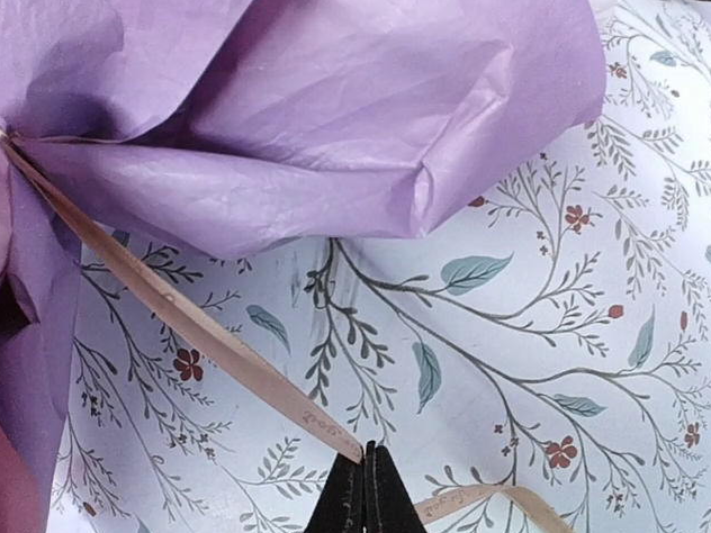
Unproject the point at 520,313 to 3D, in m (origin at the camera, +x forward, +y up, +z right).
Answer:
(0.148, -0.019, 0.068)

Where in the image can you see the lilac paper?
(334,122)

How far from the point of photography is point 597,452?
0.136 m

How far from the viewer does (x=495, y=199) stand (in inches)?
6.19

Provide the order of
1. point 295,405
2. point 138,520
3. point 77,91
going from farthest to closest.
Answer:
point 138,520 > point 295,405 > point 77,91

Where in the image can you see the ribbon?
(188,318)

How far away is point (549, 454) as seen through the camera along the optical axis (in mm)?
137

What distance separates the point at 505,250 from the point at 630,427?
0.353ft

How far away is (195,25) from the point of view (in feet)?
0.222

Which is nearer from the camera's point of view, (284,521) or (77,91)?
(77,91)

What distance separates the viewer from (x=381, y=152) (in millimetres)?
98

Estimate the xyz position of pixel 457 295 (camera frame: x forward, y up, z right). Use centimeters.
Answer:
(15.0, -1.1, 4.1)

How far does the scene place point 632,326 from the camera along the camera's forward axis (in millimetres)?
147

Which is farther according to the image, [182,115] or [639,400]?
[639,400]

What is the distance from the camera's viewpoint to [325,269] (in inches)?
5.96

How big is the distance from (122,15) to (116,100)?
0.074ft

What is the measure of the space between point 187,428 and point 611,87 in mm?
279

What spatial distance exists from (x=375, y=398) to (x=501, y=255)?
78 millimetres

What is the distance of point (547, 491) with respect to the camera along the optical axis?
5.26 inches
